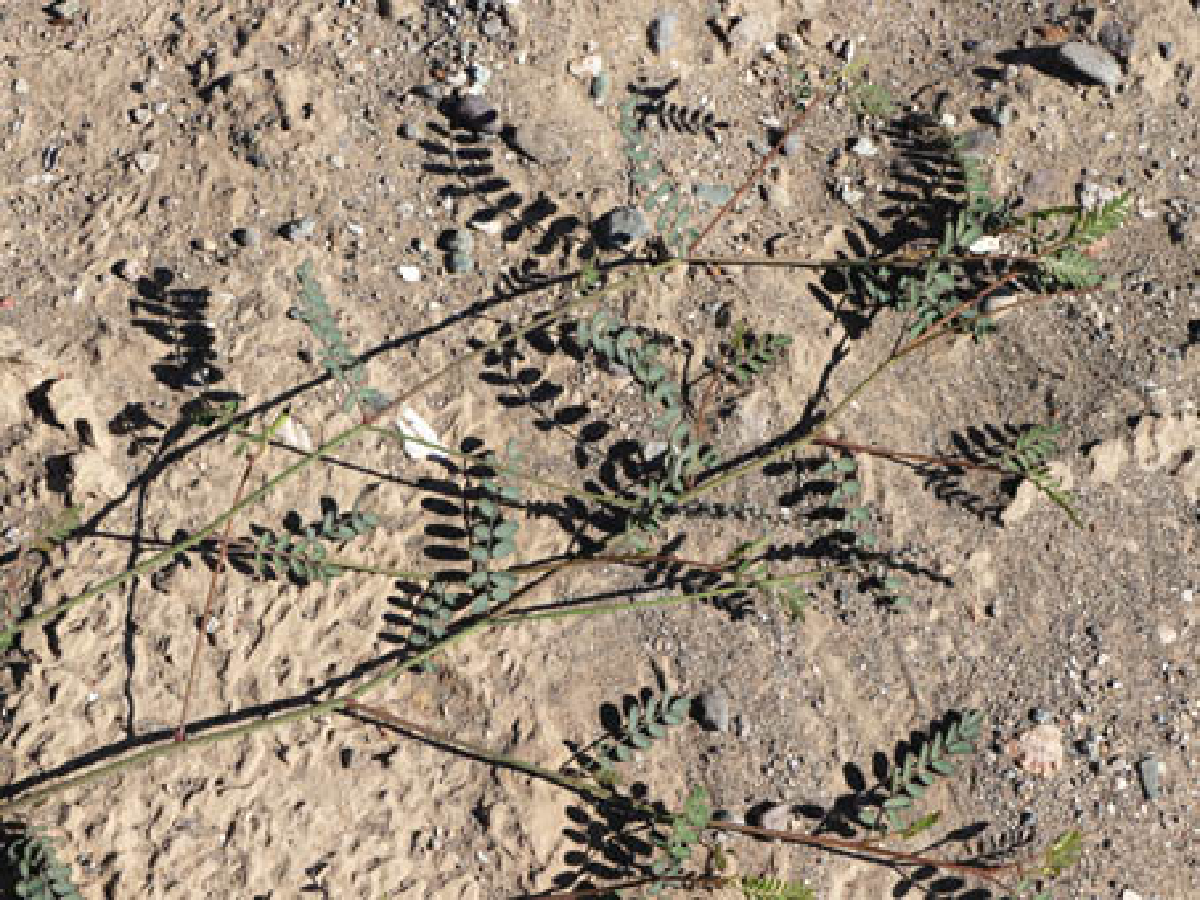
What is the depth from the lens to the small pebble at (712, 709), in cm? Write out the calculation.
Opposite edges: (714, 688), (714, 730)
Actual size parallel to the image plane ≈ 9.1 cm
Apparent size = 730 - 688 = 42 px
Focal length ≈ 1300 px
Distance = focal length × actual size / apparent size = 1300 × 9.1 / 42 = 281.7 cm
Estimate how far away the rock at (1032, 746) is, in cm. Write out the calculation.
Opposite edges: (1006, 750), (1064, 750)
Actual size parallel to the image plane ≈ 12.7 cm
Apparent size = 1064 - 1006 = 58 px
Distance = focal length × actual size / apparent size = 1300 × 12.7 / 58 = 284.7 cm
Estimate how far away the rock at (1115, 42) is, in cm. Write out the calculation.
Opposite edges: (1101, 25), (1131, 53)
Actual size parallel to the image plane ≈ 9.7 cm
Apparent size = √((1131 - 1101)² + (53 - 25)²) = 41 px
Distance = focal length × actual size / apparent size = 1300 × 9.7 / 41 = 307.6 cm
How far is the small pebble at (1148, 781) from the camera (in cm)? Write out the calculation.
Opposite edges: (1148, 757), (1151, 801)
Actual size parallel to the image plane ≈ 9.6 cm
Apparent size = √((1151 - 1148)² + (801 - 757)²) = 44 px
Distance = focal length × actual size / apparent size = 1300 × 9.6 / 44 = 283.6 cm
